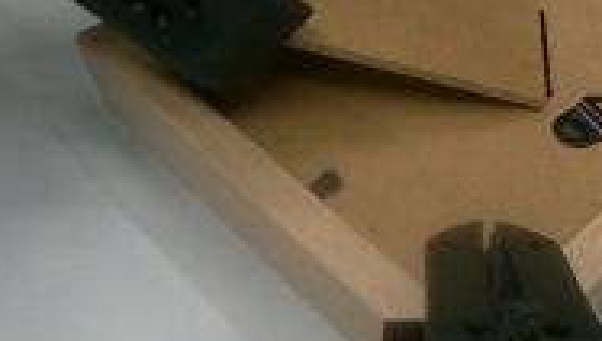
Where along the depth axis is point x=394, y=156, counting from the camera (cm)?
14.0 cm from the camera.

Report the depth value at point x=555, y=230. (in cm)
Somewhere near 12.4 cm.

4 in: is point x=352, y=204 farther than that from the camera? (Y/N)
Y

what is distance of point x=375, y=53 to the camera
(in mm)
Point x=375, y=53 sits about 138 mm away.

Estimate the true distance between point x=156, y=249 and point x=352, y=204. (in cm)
5.4 cm or so.

